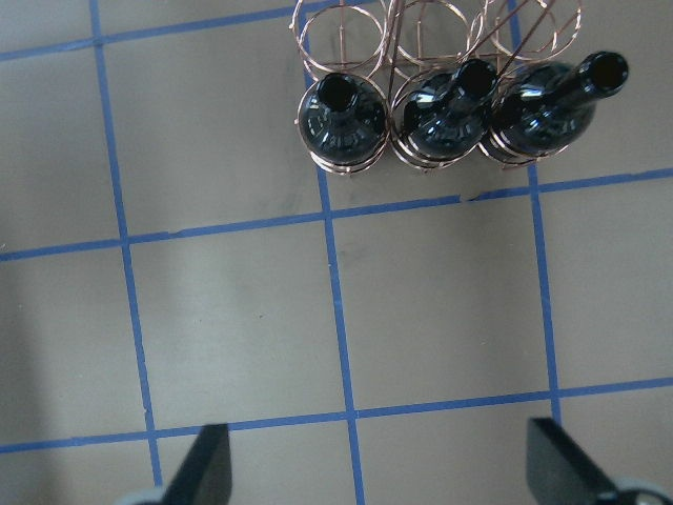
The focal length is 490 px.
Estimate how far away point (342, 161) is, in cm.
43.9
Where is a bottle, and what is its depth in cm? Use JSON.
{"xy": [543, 110], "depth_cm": 37.9}
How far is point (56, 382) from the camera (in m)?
0.597
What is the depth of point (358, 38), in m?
0.554
